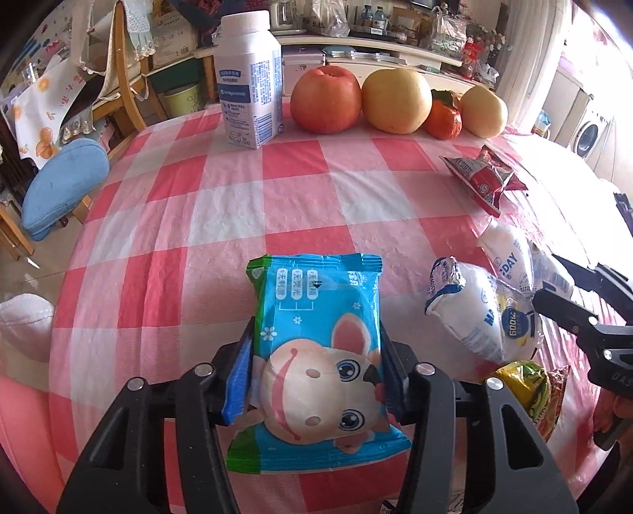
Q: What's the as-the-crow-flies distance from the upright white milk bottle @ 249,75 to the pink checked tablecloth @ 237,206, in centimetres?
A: About 10.9 cm.
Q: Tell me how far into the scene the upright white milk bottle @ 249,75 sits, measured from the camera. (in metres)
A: Estimated at 0.146 m.
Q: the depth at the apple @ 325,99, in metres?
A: It's roughly 0.187 m from the lens.
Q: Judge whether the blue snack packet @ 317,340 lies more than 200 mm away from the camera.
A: no
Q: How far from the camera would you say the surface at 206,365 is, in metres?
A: Maybe 0.076 m.
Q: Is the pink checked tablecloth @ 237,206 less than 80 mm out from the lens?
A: no
